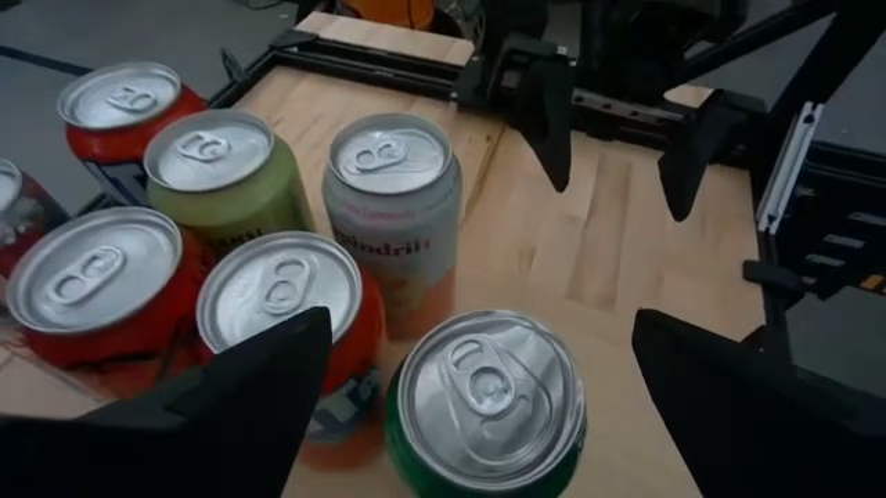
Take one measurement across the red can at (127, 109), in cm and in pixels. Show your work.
Actual size ≈ 6.4 cm
Edges: (90, 171), (156, 63)
Size in pixels = √((156 - 90)² + (171 - 63)²) = 127 px
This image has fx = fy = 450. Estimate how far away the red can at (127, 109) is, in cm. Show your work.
Depth = focal length · actual size / size in pixels = 450 · 6.4 / 127 = 22.7 cm
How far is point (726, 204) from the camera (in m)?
0.55
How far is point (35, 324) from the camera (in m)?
0.14
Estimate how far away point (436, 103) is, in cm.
66.3
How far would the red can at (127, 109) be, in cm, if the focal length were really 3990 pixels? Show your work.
Depth = focal length · actual size / size in pixels = 3990 · 6.4 / 127 = 201.1 cm
